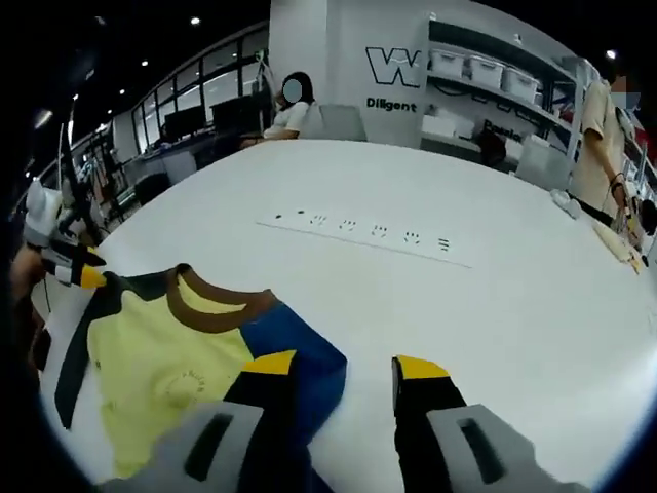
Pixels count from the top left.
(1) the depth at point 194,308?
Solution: ~17.0 centimeters
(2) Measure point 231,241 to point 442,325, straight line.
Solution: ~26.2 centimeters
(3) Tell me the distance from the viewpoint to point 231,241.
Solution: ~25.9 centimeters
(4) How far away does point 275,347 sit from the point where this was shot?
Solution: ~14.5 centimeters
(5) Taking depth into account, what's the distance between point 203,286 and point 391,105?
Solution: ~241.1 centimeters
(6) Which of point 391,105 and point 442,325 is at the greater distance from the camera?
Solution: point 391,105
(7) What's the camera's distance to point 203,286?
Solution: ~19.4 centimeters
